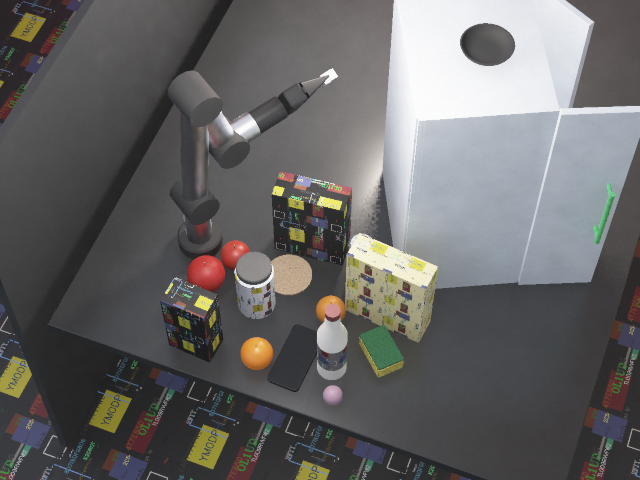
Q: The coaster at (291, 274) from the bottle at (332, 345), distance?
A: 0.30 metres.
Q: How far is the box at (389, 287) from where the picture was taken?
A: 2.55 metres.
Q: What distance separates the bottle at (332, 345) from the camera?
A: 2.50 metres.
